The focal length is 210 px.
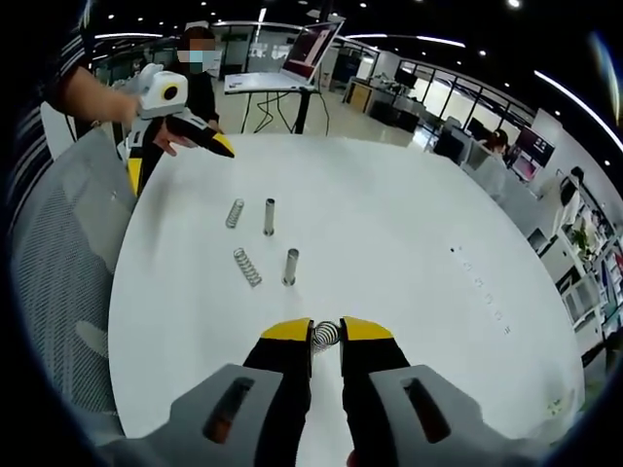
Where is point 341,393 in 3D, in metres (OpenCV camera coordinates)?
(0.022, 0.165, 0.160)

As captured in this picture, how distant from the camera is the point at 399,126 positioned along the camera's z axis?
4338 mm

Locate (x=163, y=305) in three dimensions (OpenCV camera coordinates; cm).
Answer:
(-18.2, 8.7, 17.7)

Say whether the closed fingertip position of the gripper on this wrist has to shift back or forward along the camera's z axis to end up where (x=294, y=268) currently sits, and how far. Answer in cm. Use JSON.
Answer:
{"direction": "forward", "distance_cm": 9.3}

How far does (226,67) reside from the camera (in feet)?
11.085

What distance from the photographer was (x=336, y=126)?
3.095 m

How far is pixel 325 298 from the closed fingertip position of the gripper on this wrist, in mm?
117

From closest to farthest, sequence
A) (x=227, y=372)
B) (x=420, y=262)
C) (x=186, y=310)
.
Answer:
(x=227, y=372) → (x=186, y=310) → (x=420, y=262)

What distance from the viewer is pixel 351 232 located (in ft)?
1.094

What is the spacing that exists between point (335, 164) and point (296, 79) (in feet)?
1.189

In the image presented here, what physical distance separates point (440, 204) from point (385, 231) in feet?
0.855

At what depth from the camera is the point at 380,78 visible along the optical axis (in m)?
4.183

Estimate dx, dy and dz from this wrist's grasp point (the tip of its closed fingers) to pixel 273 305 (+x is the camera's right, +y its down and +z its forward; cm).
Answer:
(-5.7, 2.3, 9.4)

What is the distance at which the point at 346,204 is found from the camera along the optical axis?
1.252ft

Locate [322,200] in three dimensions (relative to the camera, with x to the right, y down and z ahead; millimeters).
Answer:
(6, -55, 375)

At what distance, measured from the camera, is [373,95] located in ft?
13.280

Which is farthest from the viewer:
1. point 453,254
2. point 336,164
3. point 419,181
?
point 419,181

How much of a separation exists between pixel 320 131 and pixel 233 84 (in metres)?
2.539

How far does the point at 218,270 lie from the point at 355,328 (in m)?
0.199

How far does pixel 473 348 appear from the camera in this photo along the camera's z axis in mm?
212

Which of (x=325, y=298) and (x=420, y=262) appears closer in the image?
(x=325, y=298)

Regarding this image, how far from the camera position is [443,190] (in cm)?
57.2

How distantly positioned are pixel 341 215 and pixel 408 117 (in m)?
5.102

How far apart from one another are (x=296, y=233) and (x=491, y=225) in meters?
0.650

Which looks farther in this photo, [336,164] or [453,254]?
[336,164]

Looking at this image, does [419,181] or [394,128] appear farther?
[394,128]

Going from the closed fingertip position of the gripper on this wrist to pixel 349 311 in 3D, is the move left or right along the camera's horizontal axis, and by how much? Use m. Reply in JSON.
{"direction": "right", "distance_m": 0.033}
